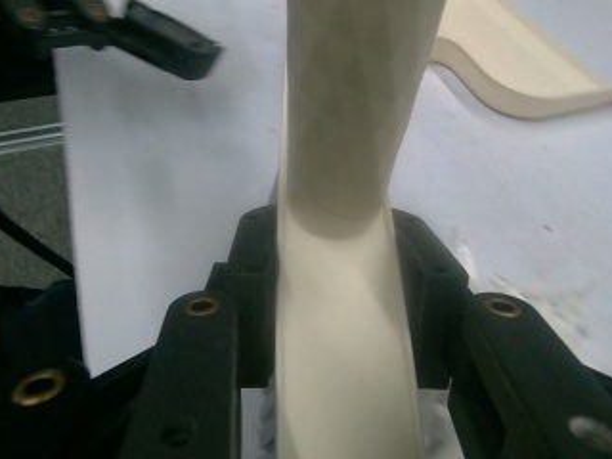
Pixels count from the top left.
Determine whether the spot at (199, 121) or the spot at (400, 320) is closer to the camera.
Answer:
spot at (400, 320)
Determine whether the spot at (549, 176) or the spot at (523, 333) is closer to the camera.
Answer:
spot at (523, 333)
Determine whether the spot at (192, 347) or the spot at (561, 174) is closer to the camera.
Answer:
spot at (192, 347)
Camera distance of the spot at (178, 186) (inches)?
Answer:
8.2
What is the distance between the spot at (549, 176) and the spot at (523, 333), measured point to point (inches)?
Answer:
8.1
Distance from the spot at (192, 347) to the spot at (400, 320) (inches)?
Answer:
1.6
